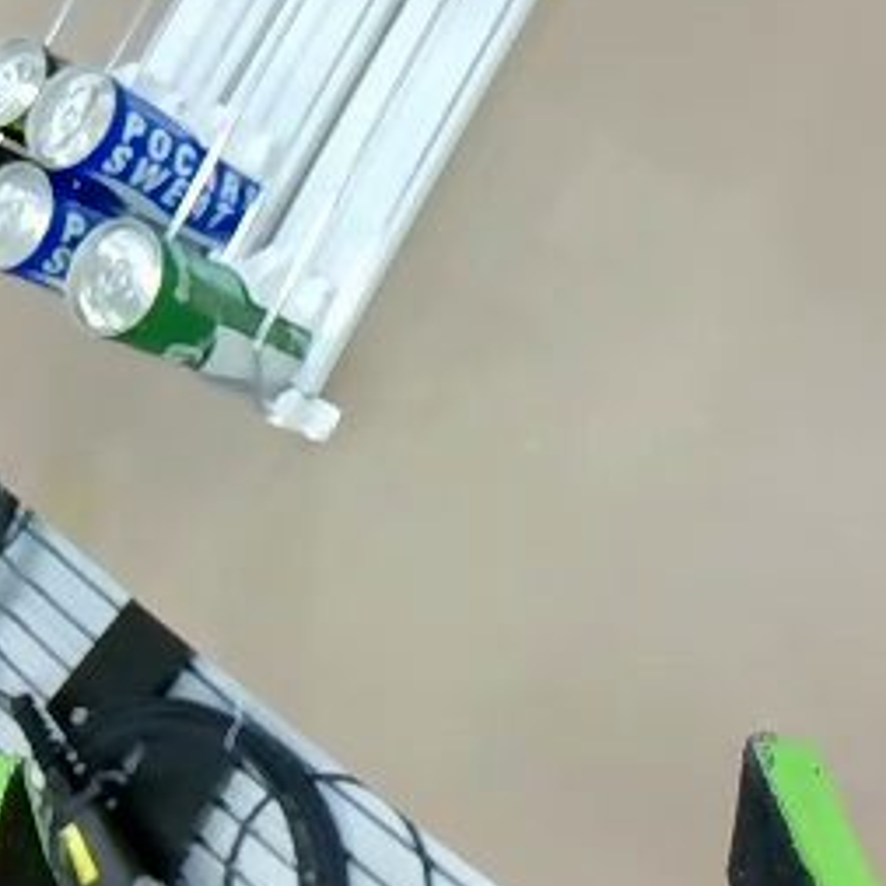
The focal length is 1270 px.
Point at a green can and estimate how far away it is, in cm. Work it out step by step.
Location: (152, 292)
Edge pixels: (162, 355), (213, 263)
Size in pixels = √((213 - 162)² + (355 - 263)²) = 105 px
Real size ≈ 4.6 cm
Distance from the camera = focal length × real size / size in pixels = 1270 × 4.6 / 105 = 55.6 cm
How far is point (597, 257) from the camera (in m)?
0.593
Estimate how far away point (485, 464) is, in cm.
59.7
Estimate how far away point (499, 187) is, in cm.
62.1
